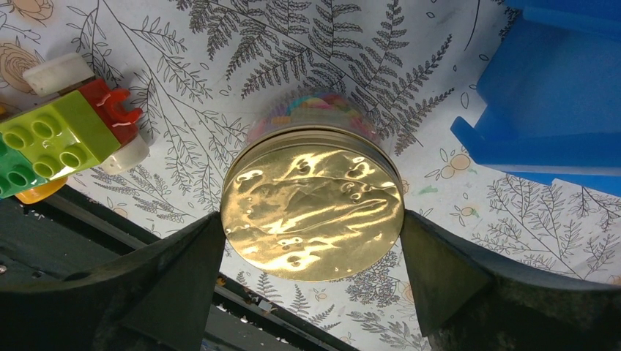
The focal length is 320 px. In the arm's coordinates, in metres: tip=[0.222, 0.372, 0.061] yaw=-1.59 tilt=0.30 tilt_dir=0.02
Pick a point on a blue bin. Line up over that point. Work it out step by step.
Blue bin: pixel (544, 137)
Going straight down, the gripper lands at: (311, 217)
Error right in the image ≈ 0.079 m
Error up in the image ≈ 0.051 m
Image right, in the arm's axes = (cos(yaw), sin(yaw)) = (cos(-1.59), sin(-1.59)) = (-0.019, -1.000)
Image up, in the arm's axes = (-sin(yaw), cos(yaw)) = (1.000, -0.019)
Move = error right * image right + error up * image up = 0.079 * (-0.019, -1.000) + 0.051 * (1.000, -0.019) = (0.049, -0.080) m
Target = tip + move = (0.222, 0.372) + (0.049, -0.080) = (0.271, 0.292) m
Distance to move = sqrt(0.049^2 + (-0.080)^2) = 0.094 m
Lined up to begin with (within 0.02 m)? 0.094 >= 0.02, so no
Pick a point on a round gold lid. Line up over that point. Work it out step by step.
Round gold lid: pixel (311, 208)
Going straight down, the gripper lands at: (311, 217)
Error right in the image ≈ 0.001 m
Error up in the image ≈ 0.012 m
Image right, in the arm's axes = (cos(yaw), sin(yaw)) = (cos(-1.59), sin(-1.59)) = (-0.019, -1.000)
Image up, in the arm's axes = (-sin(yaw), cos(yaw)) = (1.000, -0.019)
Move = error right * image right + error up * image up = 0.001 * (-0.019, -1.000) + 0.012 * (1.000, -0.019) = (0.012, -0.001) m
Target = tip + move = (0.222, 0.372) + (0.012, -0.001) = (0.234, 0.371) m
Distance to move = sqrt(0.012^2 + (-0.001)^2) = 0.012 m
Lined up to begin with (within 0.02 m)? 0.012 < 0.02, so yes
